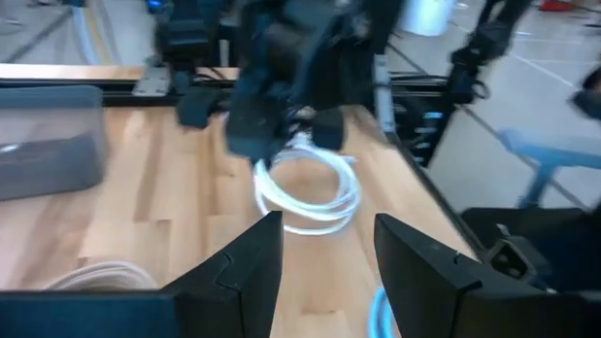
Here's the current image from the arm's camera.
distance camera to the surface at (212,37)	53.1 cm.
further back: the surface at (470,186) or the white coil at pixel (308,191)	The surface at (470,186).
distance the surface at (500,120) to the surface at (453,295)	285.8 cm.
camera distance the surface at (547,87) minus the surface at (453,295)	300.0 cm.
